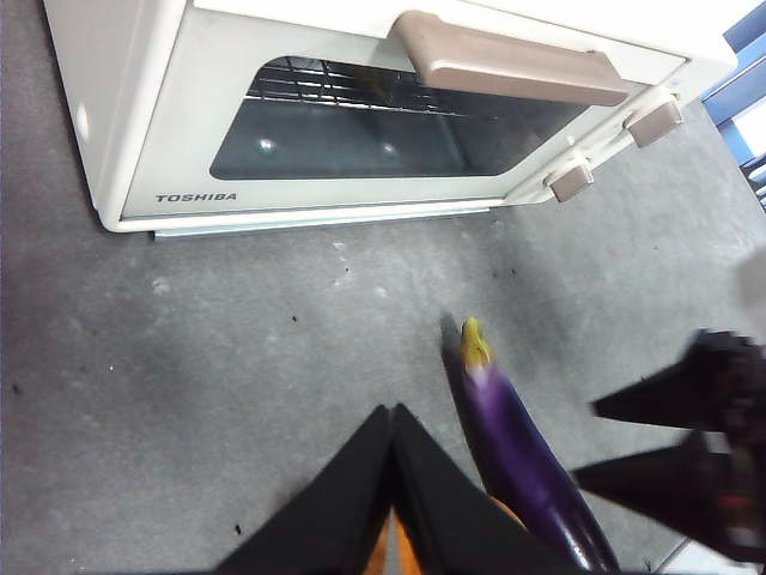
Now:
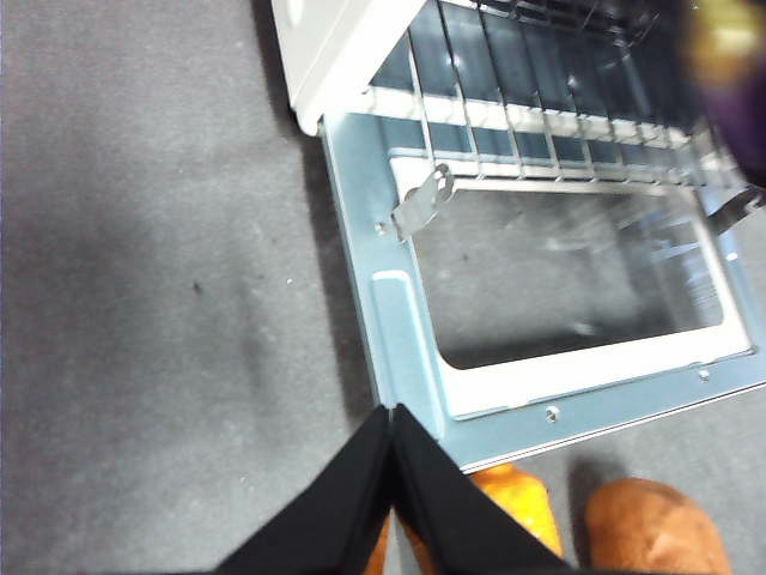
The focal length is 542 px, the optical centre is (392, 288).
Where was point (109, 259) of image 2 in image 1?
out of view
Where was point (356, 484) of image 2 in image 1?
on the gripper
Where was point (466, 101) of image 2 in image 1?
[274, 182]
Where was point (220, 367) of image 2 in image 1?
[43, 460]
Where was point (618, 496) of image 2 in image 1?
hidden
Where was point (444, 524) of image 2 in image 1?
on the gripper
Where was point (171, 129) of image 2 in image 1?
out of view
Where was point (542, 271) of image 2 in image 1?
[371, 319]
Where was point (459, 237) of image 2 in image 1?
[286, 301]
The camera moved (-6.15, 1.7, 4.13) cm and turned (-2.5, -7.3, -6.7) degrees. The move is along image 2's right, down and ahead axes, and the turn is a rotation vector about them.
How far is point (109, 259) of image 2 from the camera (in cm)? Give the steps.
Same point in image 1: out of view, so can't triangulate
Depth: about 22.2 cm
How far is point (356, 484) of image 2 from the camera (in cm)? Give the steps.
Same point in image 1: it moves with the camera, so can't triangulate
Depth: about 8.7 cm
